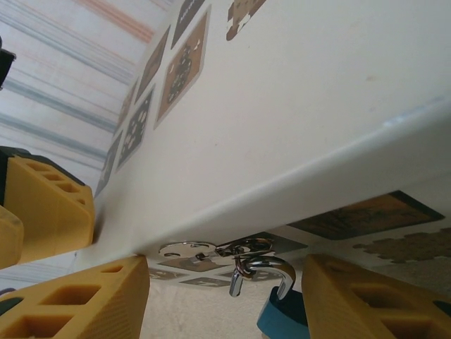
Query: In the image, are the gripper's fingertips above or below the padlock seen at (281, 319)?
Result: above
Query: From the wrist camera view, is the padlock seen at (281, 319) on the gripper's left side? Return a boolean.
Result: false
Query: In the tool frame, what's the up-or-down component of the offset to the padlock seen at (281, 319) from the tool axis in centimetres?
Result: down 2 centimetres
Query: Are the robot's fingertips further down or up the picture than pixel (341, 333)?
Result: up
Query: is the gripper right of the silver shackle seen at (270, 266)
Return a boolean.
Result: false
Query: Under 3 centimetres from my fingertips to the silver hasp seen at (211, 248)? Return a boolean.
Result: true
